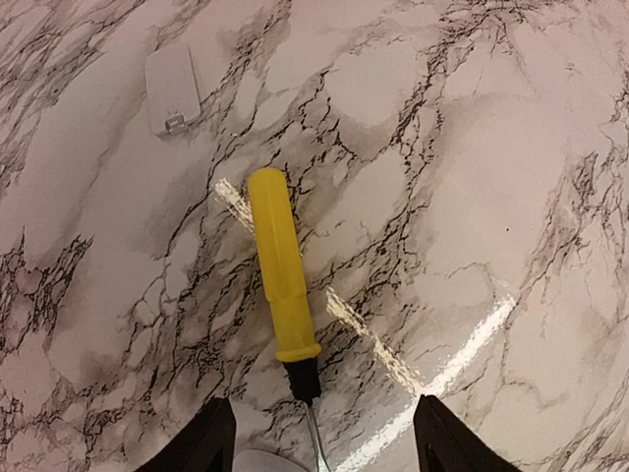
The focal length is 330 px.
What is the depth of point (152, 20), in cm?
15.9
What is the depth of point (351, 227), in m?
0.15
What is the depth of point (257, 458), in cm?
13.7
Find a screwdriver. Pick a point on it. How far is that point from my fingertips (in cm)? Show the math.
Where the fingertips would meet: at (324, 415), depth ~ 9.3 cm
Screwdriver: at (273, 225), depth ~ 13.3 cm
Forward = object depth - fingertip depth = 13.3 - 9.3 = 4.0 cm
Right of the fingertips ~ -2.0 cm
Down from the fingertips ~ -6.0 cm
Straight-line distance = sqrt(forward**2 + right**2 + down**2) = sqrt(4.0**2 + (-2.0)**2 + (-6.0)**2) = 7.5 cm
